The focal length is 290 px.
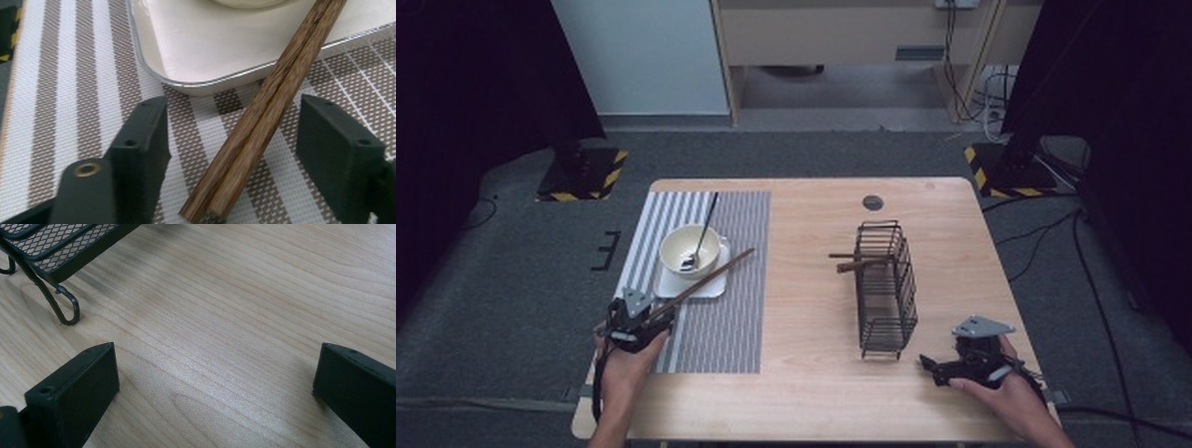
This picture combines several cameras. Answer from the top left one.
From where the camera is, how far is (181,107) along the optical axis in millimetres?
138

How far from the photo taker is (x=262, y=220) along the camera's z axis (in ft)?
0.350

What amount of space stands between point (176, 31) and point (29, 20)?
108 mm

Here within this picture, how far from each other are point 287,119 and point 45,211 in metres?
0.098

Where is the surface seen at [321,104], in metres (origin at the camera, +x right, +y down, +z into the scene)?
(0.037, -0.002, 0.085)

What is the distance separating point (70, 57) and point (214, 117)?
0.317ft

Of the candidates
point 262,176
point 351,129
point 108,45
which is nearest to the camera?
point 351,129

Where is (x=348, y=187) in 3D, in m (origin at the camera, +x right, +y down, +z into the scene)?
(0.037, 0.018, 0.069)

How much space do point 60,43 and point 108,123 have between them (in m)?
0.074

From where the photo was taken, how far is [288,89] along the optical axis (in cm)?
9.3

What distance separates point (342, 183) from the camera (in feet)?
0.231

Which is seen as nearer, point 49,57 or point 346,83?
point 346,83

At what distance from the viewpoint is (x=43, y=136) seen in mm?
142

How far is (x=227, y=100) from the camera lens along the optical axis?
5.34 inches

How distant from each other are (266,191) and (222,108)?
0.042 m

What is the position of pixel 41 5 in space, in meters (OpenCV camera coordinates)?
(-0.110, -0.075, 0.201)

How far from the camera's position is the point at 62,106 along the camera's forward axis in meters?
0.150

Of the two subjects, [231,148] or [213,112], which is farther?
[213,112]

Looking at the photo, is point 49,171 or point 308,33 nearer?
point 308,33

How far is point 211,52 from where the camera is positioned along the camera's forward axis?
5.91 inches

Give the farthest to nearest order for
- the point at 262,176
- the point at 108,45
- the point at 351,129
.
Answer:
the point at 108,45, the point at 262,176, the point at 351,129

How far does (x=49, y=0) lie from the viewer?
203 mm

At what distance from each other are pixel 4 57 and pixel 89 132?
119.9 cm
